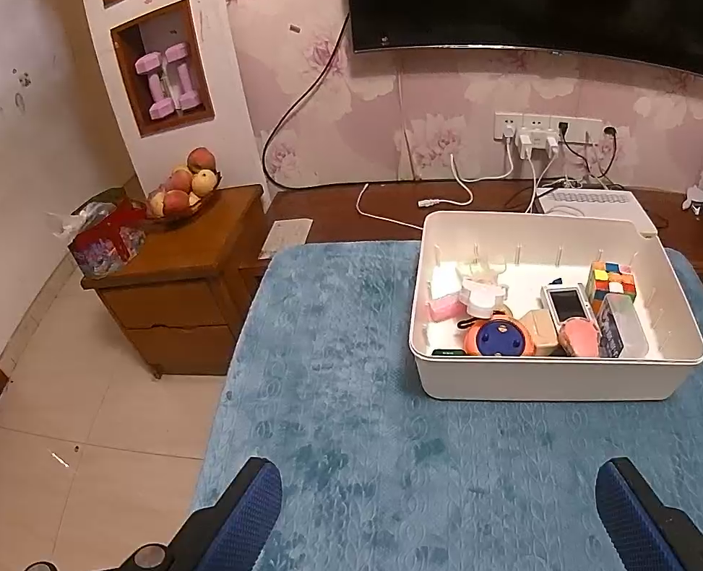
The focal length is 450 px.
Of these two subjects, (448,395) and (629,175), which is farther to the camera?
(629,175)

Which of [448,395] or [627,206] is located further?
[627,206]

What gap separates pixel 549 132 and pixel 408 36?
0.51m

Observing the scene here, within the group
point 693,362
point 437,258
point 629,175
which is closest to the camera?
point 693,362

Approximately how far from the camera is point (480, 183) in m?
1.33

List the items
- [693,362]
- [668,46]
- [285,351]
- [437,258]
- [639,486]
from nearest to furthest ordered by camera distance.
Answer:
[639,486] → [693,362] → [285,351] → [437,258] → [668,46]

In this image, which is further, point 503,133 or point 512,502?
point 503,133

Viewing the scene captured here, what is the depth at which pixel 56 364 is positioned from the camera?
162.7 cm

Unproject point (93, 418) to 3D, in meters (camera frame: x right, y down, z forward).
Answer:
(-0.969, 0.437, 1.380)

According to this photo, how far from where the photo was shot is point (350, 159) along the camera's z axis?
1387mm

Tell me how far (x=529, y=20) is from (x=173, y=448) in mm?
1582

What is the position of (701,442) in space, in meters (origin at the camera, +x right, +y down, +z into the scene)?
(0.374, 0.163, 0.346)

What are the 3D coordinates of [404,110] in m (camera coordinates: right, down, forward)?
(0.138, -0.523, 1.247)

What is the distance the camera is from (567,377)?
0.39 metres

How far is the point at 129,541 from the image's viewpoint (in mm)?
1023

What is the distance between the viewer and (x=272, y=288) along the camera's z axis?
0.64 meters

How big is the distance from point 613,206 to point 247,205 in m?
1.05

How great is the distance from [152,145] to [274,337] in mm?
1048

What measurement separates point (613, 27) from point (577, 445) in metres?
1.10

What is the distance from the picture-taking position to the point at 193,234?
1.18 m

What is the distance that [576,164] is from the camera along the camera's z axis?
1.25m

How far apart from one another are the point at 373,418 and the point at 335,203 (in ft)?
3.27

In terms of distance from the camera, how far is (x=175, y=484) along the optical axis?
115.1cm
